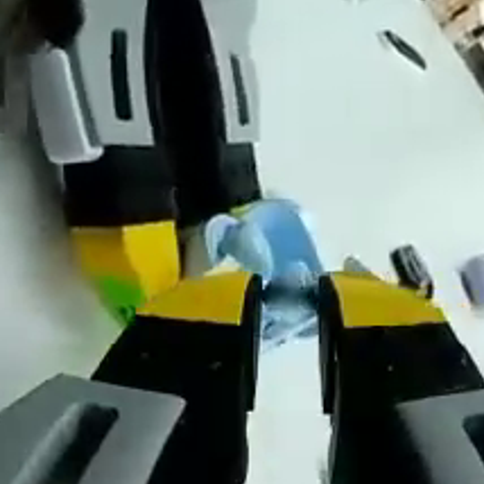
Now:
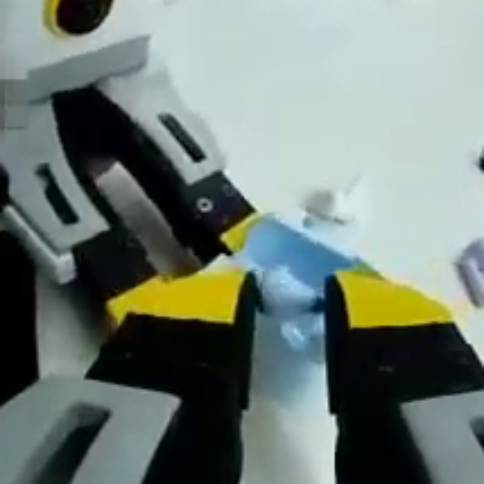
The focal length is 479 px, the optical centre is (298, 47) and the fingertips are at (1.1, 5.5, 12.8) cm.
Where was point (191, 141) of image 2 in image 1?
[244, 98]
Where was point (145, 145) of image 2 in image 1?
[211, 78]
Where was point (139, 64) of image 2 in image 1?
out of view
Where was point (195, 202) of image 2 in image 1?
[226, 164]
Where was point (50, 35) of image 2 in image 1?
out of view
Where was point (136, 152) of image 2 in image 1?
[198, 79]
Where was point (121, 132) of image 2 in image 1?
[195, 47]
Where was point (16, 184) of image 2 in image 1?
[87, 35]
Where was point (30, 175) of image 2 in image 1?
[105, 36]
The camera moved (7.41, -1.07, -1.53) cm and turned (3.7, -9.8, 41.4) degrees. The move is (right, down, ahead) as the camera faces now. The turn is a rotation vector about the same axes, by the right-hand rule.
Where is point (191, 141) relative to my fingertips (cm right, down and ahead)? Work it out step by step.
In image 1: (244, 98)
Lens distortion: small
Without the rotation = (244, 98) rotated by (-3.7, 9.8, -41.4) degrees = (378, 122)
Shift in x = 378 - 191 = 187 px
Pixels from centre = 378 - 298 = 80 px
Depth = (focal length · move right - pixels from centre · move ahead) / shift = (479 · 7.41 - 80 · (-1.53)) / 187 = (3549.39 - (-122.4)) / 187 = 3671.79 / 187 = 19.6 cm
Right of the camera ≈ -4.6 cm
Down from the camera ≈ 4.0 cm
Offset = (right, down, depth) - fingertips = (-4.6, 4.0, 19.6) - (1.1, 5.5, 12.8) = (-5.7, -1.5, 6.8) cm
Between the fingers? no
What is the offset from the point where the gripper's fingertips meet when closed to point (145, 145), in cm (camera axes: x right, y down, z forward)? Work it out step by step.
In image 1: (211, 78)
Lens distortion: small
Without the rotation = (211, 78) rotated by (-3.7, 9.8, -41.4) degrees = (339, 128)
Shift in x = 339 - 145 = 194 px
Pixels from centre = 339 - 298 = 41 px
Depth = (focal length · move right - pixels from centre · move ahead) / shift = (479 · 7.41 - 41 · (-1.53)) / 194 = (3549.39 - (-62.73)) / 194 = 3612.12 / 194 = 18.6 cm
Right of the camera ≈ -6.3 cm
Down from the camera ≈ 4.0 cm
Offset = (right, down, depth) - fingertips = (-6.3, 4.0, 18.6) - (1.1, 5.5, 12.8) = (-7.4, -1.5, 5.8) cm
Between the fingers? no
